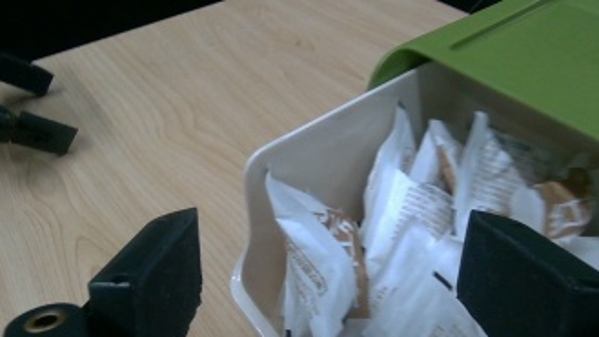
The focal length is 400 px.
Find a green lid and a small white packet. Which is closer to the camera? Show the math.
Green lid: pixel (576, 57), depth ~ 15.6 cm
Small white packet: pixel (321, 283), depth ~ 13.6 cm
Compare the depths: 13.6 < 15.6
Closer: small white packet
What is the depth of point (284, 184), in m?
0.152
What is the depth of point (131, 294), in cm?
6.5
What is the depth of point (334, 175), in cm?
16.6
